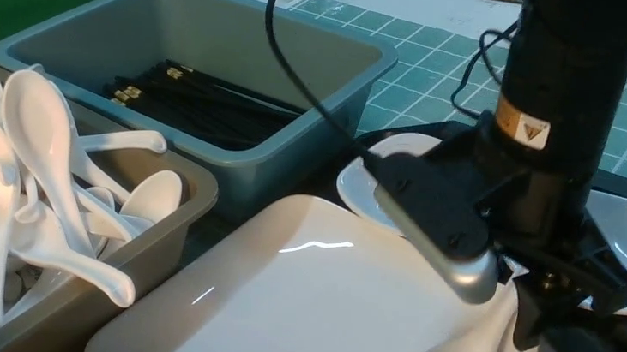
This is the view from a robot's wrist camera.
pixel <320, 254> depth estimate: 58.9 cm
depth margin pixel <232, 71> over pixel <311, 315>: 26.1 cm
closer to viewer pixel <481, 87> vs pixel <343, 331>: pixel <343, 331>
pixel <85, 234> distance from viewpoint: 50.8 cm
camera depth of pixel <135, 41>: 80.0 cm
